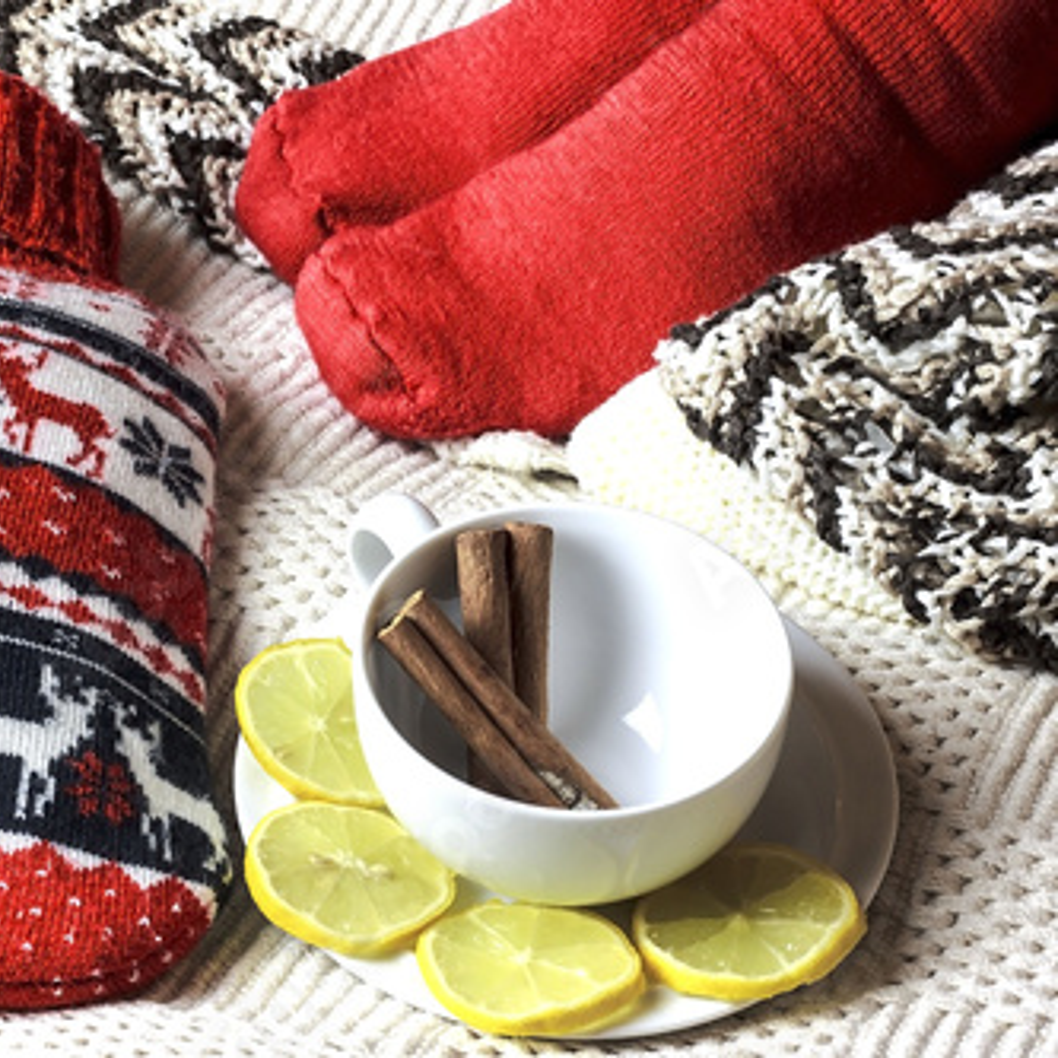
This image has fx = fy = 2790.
| estimated depth of the lemon slice at pixel (532, 970) | 64 centimetres |
| the lemon slice at pixel (532, 970) len | 5 centimetres |
| the white ceramic cup real width | 11 centimetres |
| Euclidean the lemon slice at pixel (532, 970)–the white saucer at pixel (795, 811) | 8 centimetres |
| the white saucer distance from viewpoint | 67 centimetres |
